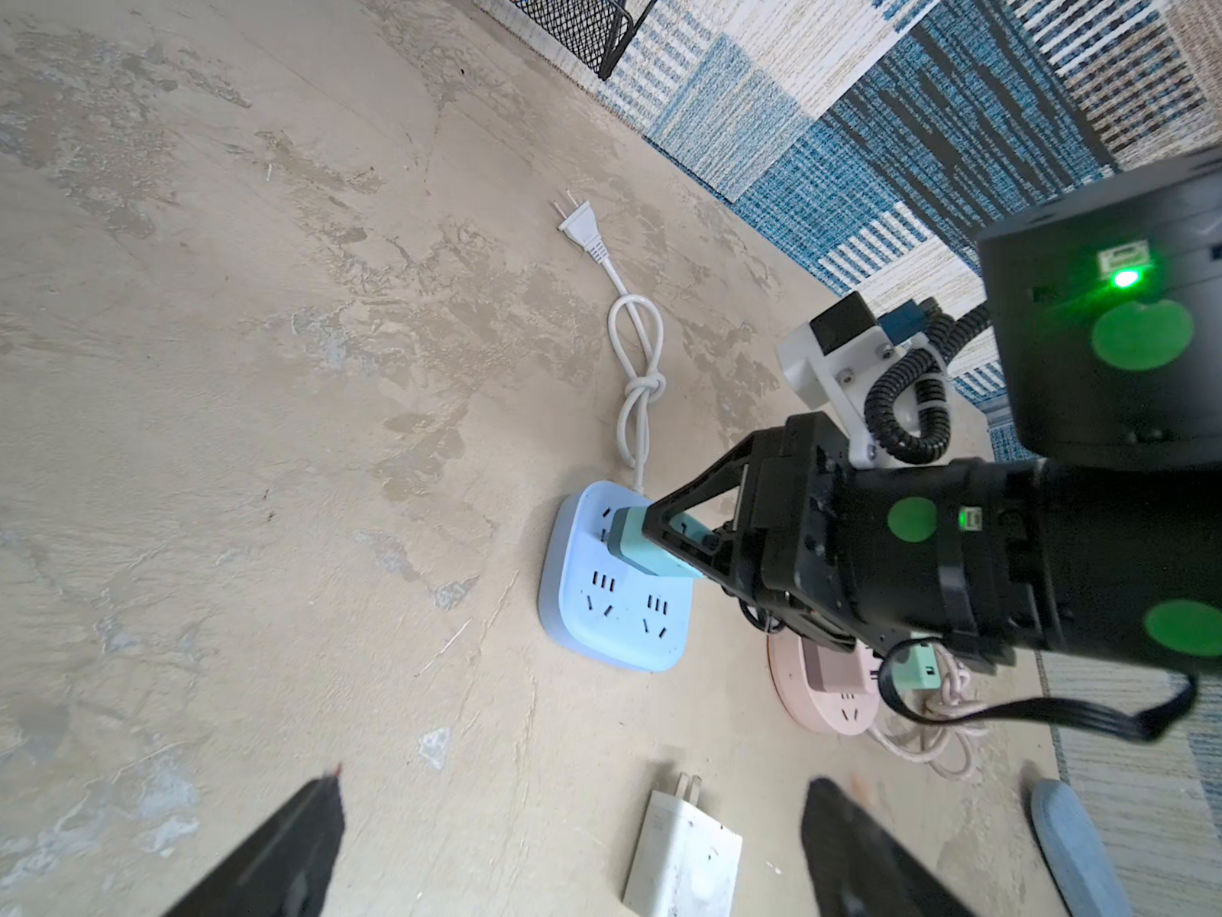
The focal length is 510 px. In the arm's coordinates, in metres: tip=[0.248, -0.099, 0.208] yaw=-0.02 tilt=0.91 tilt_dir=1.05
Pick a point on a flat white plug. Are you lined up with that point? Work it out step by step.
Flat white plug: at (579, 225)
Where the gripper would land if it went straight down: (371, 662)
Gap right in the image ≈ 0.116 m
Gap up in the image ≈ 0.283 m
Image right, in the arm's axes = (cos(yaw), sin(yaw)) = (cos(-0.02), sin(-0.02)) = (1.000, -0.020)
Image up, in the arm's axes = (-sin(yaw), cos(yaw)) = (0.020, 1.000)
Move = gap right × image right + gap up × image up = 0.116 × (1.000, -0.020) + 0.283 × (0.020, 1.000) = (0.122, 0.281) m
Goal = tip + move = (0.248, -0.099) + (0.122, 0.281) = (0.370, 0.182) m
Distance to move = √(0.122² + 0.281²) = 0.306 m
Lined up (within 0.02 m)? 0.306 ≥ 0.02, so no
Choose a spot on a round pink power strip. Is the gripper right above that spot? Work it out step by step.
Round pink power strip: at (821, 711)
Where the gripper would land if it went straight down: (371, 662)
Gap right in the image ≈ 0.339 m
Gap up in the image ≈ -0.049 m
Image right, in the arm's axes = (cos(yaw), sin(yaw)) = (cos(-0.02), sin(-0.02)) = (1.000, -0.020)
Image up, in the arm's axes = (-sin(yaw), cos(yaw)) = (0.020, 1.000)
Move = gap right × image right + gap up × image up = 0.339 × (1.000, -0.020) + (-0.049) × (0.020, 1.000) = (0.338, -0.056) m
Goal = tip + move = (0.248, -0.099) + (0.338, -0.056) = (0.586, -0.155) m
Distance to move = √(0.338² + (-0.056)²) = 0.343 m
Lined up (within 0.02 m)? 0.343 ≥ 0.02, so no
